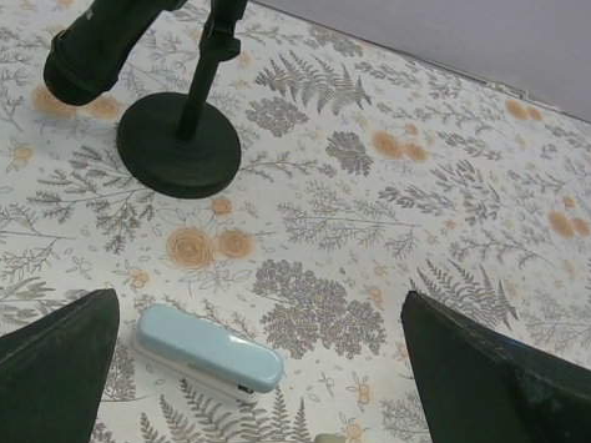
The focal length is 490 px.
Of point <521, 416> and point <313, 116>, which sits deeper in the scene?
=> That would be point <313, 116>.
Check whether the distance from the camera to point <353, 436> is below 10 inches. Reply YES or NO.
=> NO.
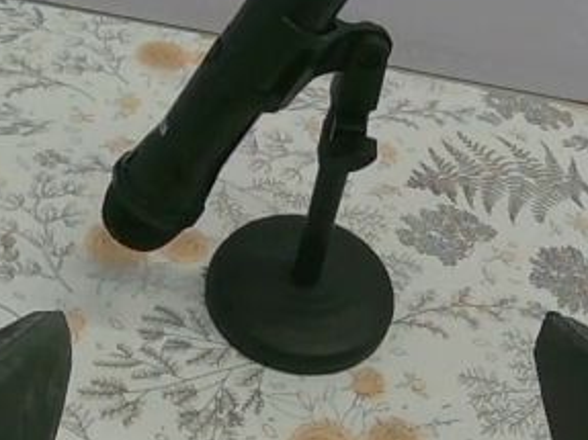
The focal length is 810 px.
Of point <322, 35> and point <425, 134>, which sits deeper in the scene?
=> That would be point <425, 134>.
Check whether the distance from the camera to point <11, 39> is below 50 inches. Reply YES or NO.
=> YES.
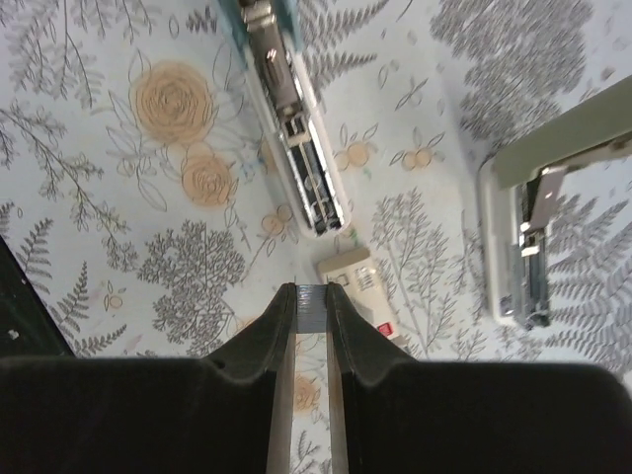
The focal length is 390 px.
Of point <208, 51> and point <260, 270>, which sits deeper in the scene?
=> That would be point <260, 270>.
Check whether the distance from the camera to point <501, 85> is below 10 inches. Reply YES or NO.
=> YES.
